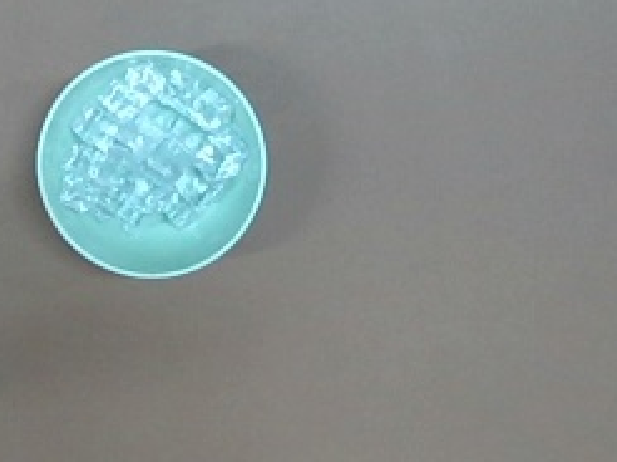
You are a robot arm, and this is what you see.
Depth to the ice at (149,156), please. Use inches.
23.2 in
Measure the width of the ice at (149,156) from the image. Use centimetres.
10.4 cm
